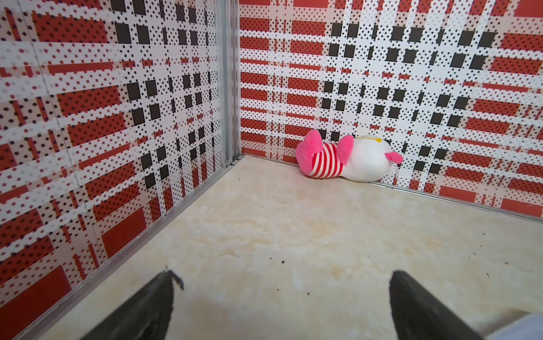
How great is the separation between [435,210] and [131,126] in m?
0.517

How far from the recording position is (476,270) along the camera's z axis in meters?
0.293

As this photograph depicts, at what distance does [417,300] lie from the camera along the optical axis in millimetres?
76

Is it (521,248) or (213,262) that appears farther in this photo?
(521,248)

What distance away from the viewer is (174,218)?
373 mm

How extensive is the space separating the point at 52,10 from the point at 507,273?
59.6 cm

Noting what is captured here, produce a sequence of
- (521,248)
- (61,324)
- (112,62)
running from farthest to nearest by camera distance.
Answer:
1. (521,248)
2. (112,62)
3. (61,324)

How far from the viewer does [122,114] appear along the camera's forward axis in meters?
0.314

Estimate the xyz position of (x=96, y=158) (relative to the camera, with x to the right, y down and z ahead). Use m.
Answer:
(-0.221, -0.015, 0.296)

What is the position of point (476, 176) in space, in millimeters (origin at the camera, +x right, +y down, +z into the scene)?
(428, 12, 452)

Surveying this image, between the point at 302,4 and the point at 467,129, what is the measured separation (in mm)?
393

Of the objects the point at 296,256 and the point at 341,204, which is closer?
the point at 296,256

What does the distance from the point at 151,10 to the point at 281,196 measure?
333 millimetres

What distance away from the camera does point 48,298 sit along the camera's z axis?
0.283 meters

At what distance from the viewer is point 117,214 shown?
34.2 cm

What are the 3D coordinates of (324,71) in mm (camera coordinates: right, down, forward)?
(112, -193, 458)

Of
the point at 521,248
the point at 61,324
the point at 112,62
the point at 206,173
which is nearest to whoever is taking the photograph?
the point at 61,324

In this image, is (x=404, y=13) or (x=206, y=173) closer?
(x=404, y=13)

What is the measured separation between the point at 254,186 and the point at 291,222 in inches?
4.37

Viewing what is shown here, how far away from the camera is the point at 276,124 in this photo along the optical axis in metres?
0.542

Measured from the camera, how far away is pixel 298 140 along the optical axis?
54.5 cm

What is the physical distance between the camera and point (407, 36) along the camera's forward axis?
38.6 cm

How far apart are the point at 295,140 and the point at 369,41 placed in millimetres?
246
